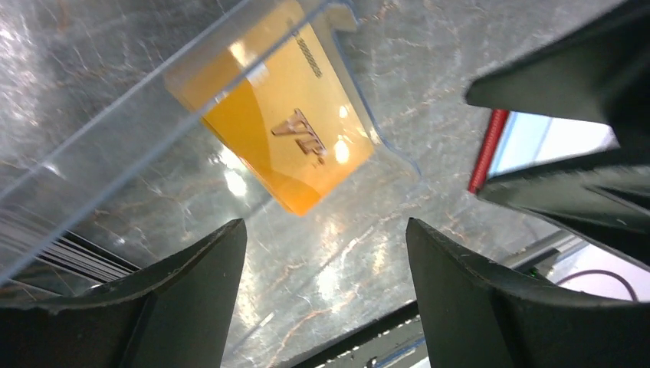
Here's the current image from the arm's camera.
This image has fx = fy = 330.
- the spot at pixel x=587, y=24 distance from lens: 0.142 metres
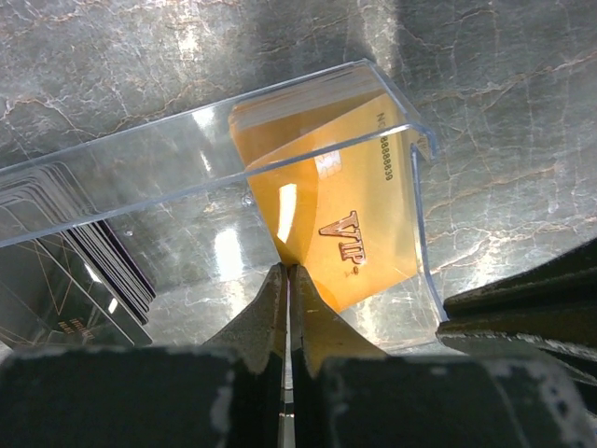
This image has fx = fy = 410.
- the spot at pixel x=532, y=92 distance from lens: 0.162 metres
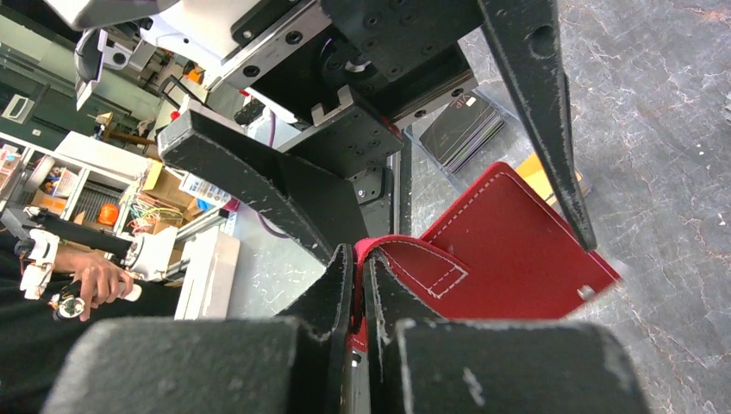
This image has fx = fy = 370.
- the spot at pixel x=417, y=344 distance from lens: 0.033 metres
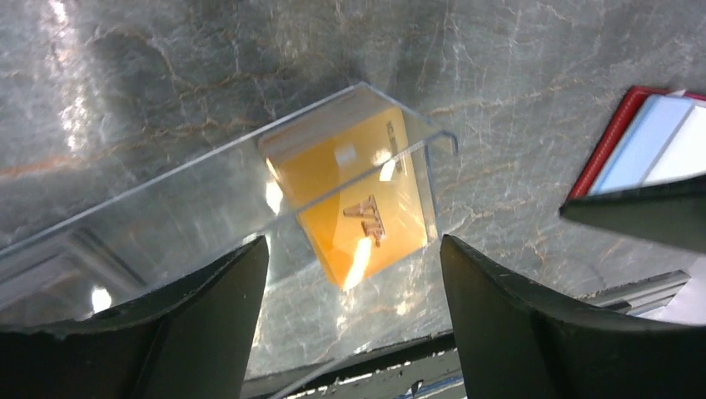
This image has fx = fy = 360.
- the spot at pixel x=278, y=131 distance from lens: 0.156 metres
